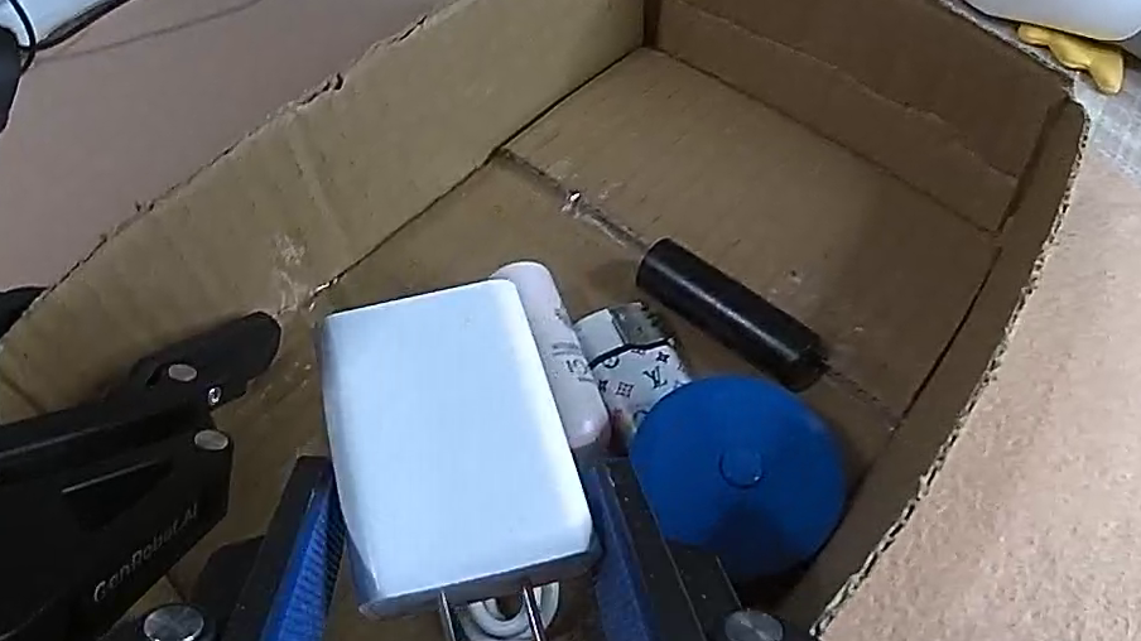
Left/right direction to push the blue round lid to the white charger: left.
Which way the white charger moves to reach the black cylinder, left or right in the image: right.
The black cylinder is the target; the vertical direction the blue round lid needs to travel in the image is up.
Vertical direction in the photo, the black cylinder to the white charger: down.
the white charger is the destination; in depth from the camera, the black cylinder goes closer
